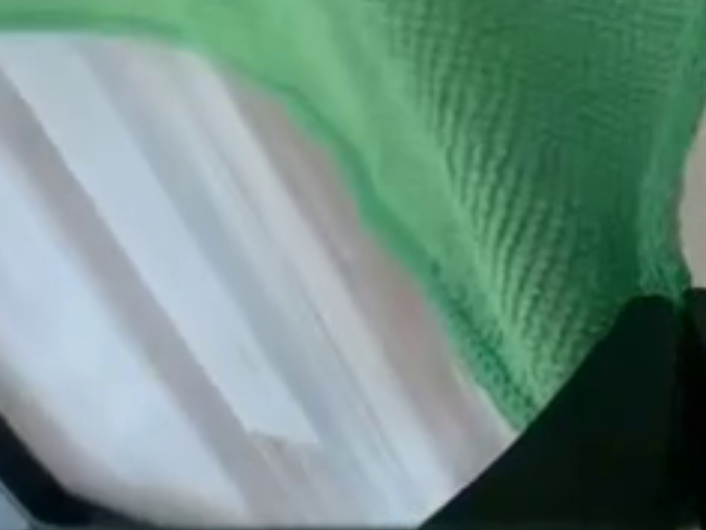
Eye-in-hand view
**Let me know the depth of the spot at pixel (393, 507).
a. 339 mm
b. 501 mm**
a

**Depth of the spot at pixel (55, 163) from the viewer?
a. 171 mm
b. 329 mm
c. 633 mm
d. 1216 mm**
b

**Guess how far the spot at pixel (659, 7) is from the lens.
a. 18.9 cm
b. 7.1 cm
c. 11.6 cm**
c

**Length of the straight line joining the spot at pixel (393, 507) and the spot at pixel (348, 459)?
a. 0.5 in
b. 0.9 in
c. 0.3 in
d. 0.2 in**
b

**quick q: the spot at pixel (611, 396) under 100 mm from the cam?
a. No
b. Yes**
b

